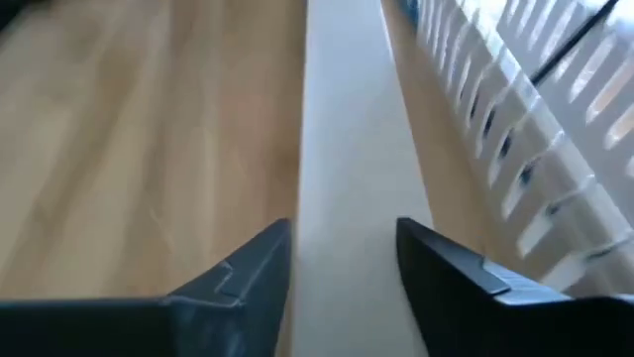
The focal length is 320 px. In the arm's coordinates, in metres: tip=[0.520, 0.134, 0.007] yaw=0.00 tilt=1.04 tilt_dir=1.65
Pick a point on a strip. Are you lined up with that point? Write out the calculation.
Strip: pixel (353, 158)
Where the gripper would land if lowered vertically: (349, 234)
Gap right in the image ≈ 0.003 m
Gap up in the image ≈ 0.027 m
Image right, in the arm's axes = (cos(yaw), sin(yaw)) = (cos(0.00), sin(0.00)) = (1.000, 0.000)
Image up, in the arm's axes = (-sin(yaw), cos(yaw)) = (0.000, 1.000)
Move = gap right * image right + gap up * image up = 0.003 * (1.000, 0.000) + 0.027 * (0.000, 1.000) = (0.003, 0.027) m
New position = tip + move = (0.520, 0.134) + (0.003, 0.027) = (0.523, 0.161) m
Distance to move = sqrt(0.003^2 + 0.027^2) = 0.027 m
Lined up (within 0.02 m)? 0.027 >= 0.02, so no
